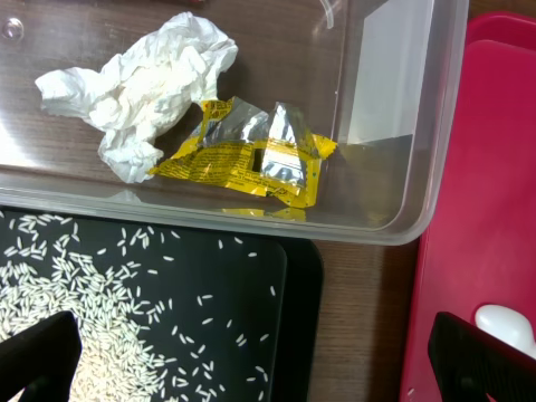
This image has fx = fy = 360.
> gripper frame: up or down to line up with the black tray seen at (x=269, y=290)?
down
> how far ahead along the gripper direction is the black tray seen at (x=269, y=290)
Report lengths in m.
0.118
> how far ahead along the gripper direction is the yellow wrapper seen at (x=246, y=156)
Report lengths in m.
0.114
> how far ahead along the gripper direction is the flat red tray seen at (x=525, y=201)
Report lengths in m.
0.182
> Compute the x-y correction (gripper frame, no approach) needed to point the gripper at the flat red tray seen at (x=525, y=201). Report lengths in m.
right 0.210 and down 0.051
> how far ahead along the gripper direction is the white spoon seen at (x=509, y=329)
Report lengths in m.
0.130
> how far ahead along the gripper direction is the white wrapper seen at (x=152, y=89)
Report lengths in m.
0.125
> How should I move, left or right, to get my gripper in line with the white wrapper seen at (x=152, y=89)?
left
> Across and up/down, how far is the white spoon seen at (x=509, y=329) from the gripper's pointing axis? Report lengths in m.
right 0.190 and down 0.133
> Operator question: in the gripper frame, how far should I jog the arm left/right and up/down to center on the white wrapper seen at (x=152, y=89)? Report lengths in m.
left 0.055 and up 0.042
